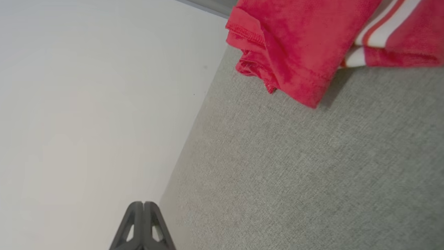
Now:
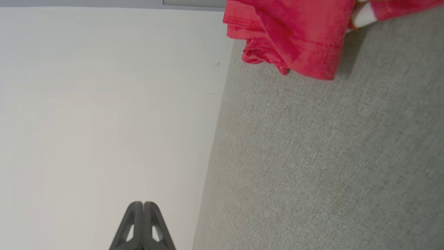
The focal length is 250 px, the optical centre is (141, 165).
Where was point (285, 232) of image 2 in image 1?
[240, 237]
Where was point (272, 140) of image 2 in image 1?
[245, 151]
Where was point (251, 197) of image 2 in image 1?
[214, 200]
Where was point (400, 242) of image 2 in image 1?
out of view
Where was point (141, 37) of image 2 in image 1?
[138, 20]
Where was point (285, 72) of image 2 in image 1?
[271, 90]
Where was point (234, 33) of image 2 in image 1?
[234, 41]
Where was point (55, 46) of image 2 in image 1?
[46, 5]
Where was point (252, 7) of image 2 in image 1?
[258, 21]
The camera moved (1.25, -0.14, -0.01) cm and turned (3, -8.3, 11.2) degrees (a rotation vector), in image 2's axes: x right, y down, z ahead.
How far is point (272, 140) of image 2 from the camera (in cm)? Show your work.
In image 1: (245, 151)
Lens distortion: small
With the camera's turn undone = (245, 151) rotated by (-3, 8.3, -11.2) degrees = (286, 138)
Parallax in x = 286 − 272 = 14 px
Pixels from centre = 286 − 141 = 145 px
Depth = (focal length × move right − pixels from centre × move ahead) ÷ parallax = (250 × 1.25 − 145 × (-0.01)) ÷ 14 = (312.5 − (-1.45)) ÷ 14 = 313.95 ÷ 14 = 22.4 cm
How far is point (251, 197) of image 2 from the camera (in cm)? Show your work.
In image 1: (214, 200)
Lens distortion: small
With the camera's turn undone = (214, 200) rotated by (-3, 8.3, -11.2) degrees = (263, 196)
Parallax in x = 263 − 251 = 12 px
Pixels from centre = 263 − 141 = 122 px
Depth = (focal length × move right − pixels from centre × move ahead) ÷ parallax = (250 × 1.25 − 122 × (-0.01)) ÷ 12 = (312.5 − (-1.22)) ÷ 12 = 313.72 ÷ 12 = 26.1 cm
